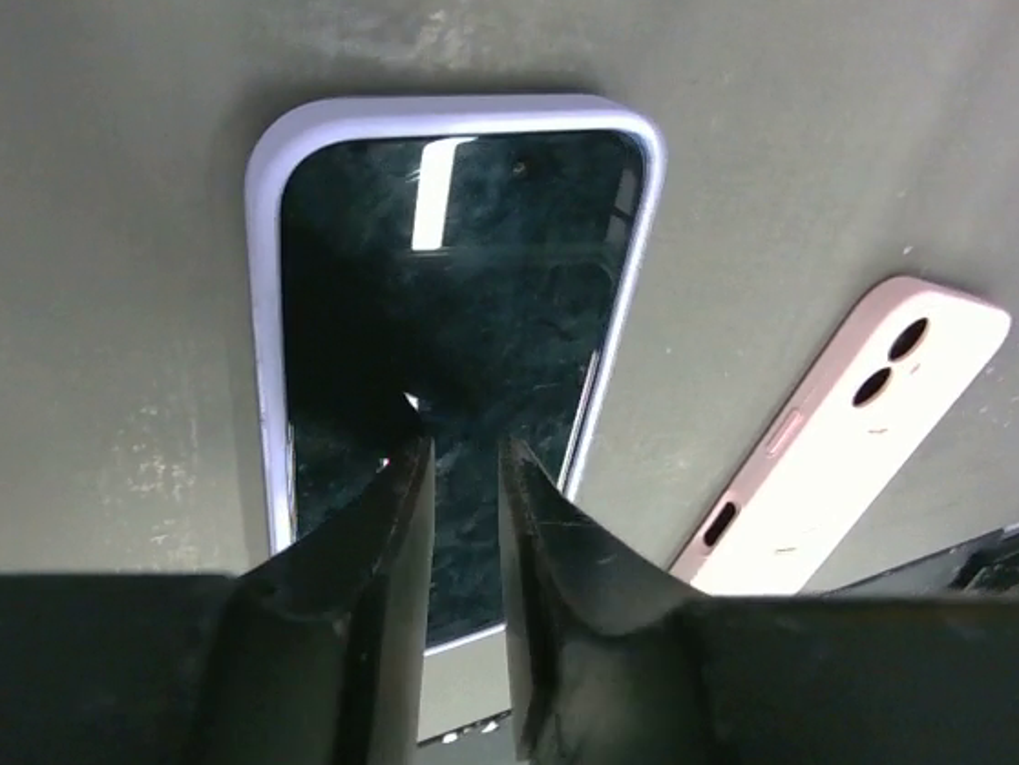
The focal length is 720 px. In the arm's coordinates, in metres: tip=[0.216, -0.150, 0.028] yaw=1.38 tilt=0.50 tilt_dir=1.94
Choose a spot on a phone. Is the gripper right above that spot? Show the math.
Phone: at (917, 340)
Where the gripper would land: (452, 441)
Offset right in the image ≈ 0.154 m
Offset up in the image ≈ -0.017 m (measured in the arm's xy plane; from this camera angle, the point appears above the landing spot)
Image right, in the arm's axes = (cos(yaw), sin(yaw)) = (cos(1.38), sin(1.38)) = (0.190, 0.982)
Image up, in the arm's axes = (-sin(yaw), cos(yaw)) = (-0.982, 0.190)
Move = offset right × image right + offset up × image up = 0.154 × (0.190, 0.982) + (-0.017) × (-0.982, 0.190) = (0.046, 0.148) m
New position = tip + move = (0.216, -0.150) + (0.046, 0.148) = (0.262, -0.002) m
Length of the move = √(0.046² + 0.148²) = 0.155 m
Lined up (within 0.02 m)? 0.155 ≥ 0.02, so no
